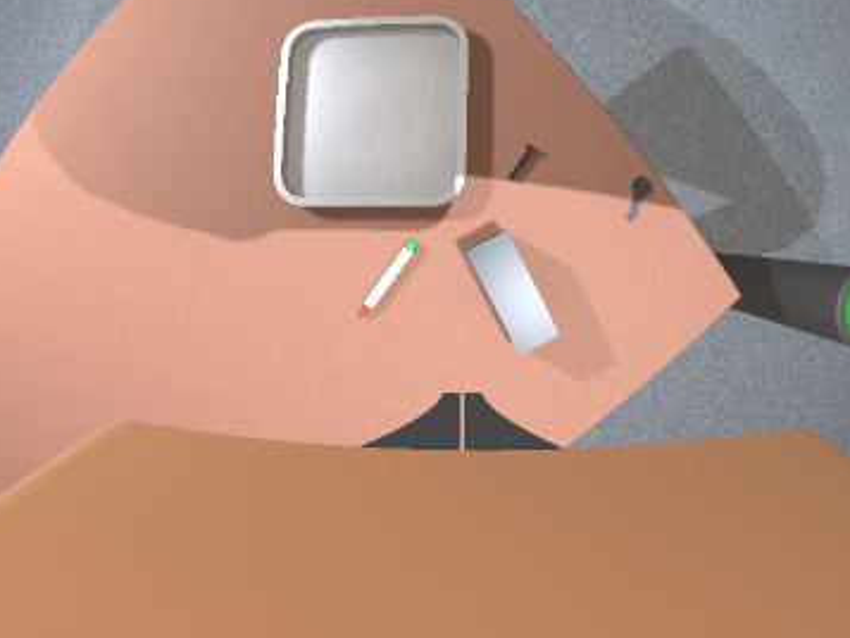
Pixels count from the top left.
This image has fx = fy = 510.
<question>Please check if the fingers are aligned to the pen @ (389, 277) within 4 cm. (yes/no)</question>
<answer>No.</answer>
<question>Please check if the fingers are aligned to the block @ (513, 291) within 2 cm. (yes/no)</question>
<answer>No.</answer>
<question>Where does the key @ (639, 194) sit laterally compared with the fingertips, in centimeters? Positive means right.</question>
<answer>+16.1</answer>
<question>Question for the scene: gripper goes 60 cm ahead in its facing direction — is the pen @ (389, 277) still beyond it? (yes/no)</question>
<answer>No.</answer>
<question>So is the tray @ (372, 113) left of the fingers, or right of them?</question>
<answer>left</answer>
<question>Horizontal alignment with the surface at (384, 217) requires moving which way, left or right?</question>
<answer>left</answer>
